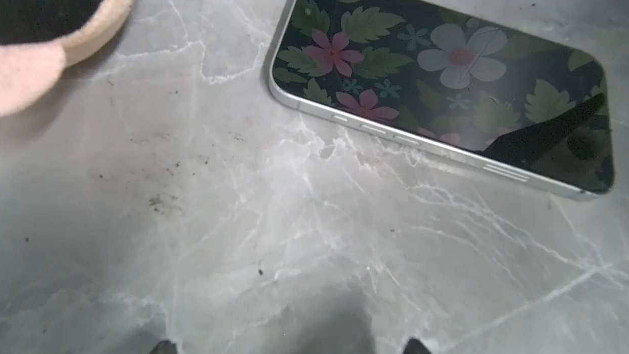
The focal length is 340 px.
Please estimate the real-world length of the phone, taking its longest visible dimension. In mm, please.
146
Can you tell how far the phone is from the camera? In mm, please.
146
